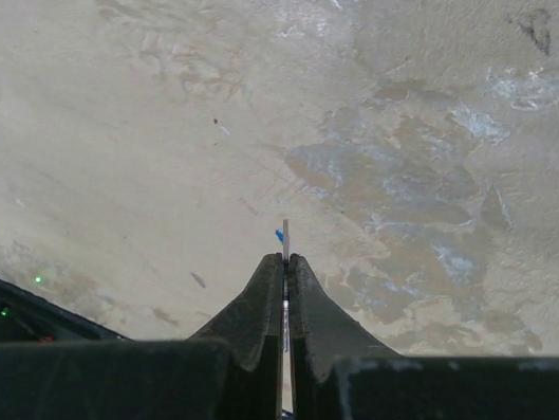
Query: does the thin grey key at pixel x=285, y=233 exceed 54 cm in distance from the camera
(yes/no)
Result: No
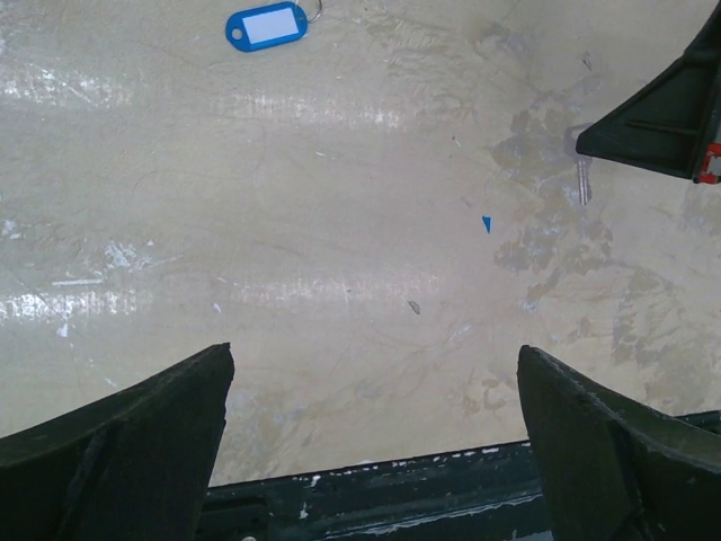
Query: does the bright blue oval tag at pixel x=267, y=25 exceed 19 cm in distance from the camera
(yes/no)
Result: Yes
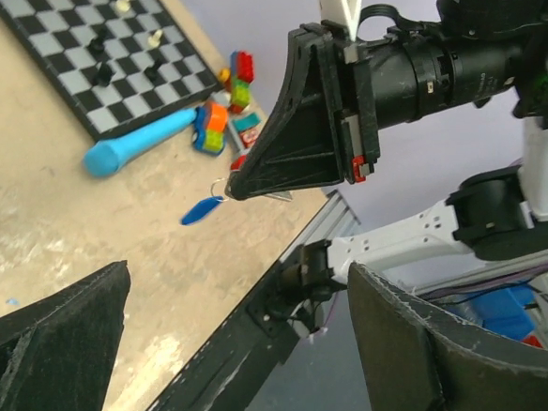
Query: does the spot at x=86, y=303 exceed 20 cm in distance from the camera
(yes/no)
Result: No
